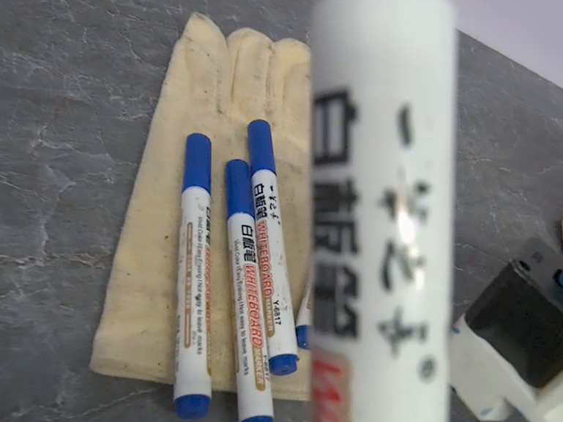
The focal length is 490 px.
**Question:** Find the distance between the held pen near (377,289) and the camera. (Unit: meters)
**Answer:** 0.044 meters

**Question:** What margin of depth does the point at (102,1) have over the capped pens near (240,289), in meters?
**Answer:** 0.105 meters

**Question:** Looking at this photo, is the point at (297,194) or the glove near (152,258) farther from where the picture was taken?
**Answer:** The point at (297,194)

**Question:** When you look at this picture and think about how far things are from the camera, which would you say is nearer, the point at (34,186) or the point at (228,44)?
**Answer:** The point at (34,186)

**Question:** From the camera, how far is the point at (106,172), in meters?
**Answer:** 0.262 meters

